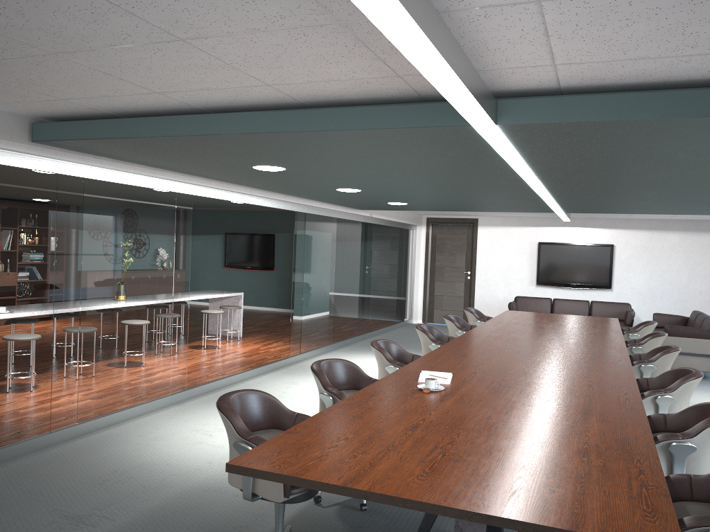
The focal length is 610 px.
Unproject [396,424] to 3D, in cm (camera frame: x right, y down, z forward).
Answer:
(18, 67, 261)

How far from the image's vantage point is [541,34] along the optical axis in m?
2.07

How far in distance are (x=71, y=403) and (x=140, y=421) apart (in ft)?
2.12

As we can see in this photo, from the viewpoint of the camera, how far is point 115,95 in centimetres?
319

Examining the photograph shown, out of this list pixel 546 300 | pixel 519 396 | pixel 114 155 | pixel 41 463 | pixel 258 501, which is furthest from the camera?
pixel 546 300

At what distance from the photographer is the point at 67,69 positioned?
9.00 ft

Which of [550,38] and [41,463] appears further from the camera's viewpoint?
[41,463]

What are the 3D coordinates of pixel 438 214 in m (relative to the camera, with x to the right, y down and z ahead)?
(1.63, -1.01, 11.99)

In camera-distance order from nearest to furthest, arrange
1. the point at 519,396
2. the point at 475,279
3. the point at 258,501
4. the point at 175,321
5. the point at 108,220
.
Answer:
the point at 519,396, the point at 258,501, the point at 108,220, the point at 175,321, the point at 475,279

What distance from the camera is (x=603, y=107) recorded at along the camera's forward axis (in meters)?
2.62

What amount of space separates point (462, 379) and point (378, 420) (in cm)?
108

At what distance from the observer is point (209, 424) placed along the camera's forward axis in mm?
4891

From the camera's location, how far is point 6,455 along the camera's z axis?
3912 mm

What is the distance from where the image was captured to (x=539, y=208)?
24.4 feet

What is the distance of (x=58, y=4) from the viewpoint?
78.0 inches

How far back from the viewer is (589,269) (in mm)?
11157

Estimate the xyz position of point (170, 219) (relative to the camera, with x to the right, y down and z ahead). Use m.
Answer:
(-1.59, -0.40, 5.32)

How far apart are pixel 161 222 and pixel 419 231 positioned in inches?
303

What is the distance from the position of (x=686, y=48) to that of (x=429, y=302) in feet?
34.1

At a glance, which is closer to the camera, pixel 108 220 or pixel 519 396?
pixel 519 396

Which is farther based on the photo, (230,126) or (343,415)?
(230,126)

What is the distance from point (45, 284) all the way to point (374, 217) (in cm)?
639

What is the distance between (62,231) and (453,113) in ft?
9.48
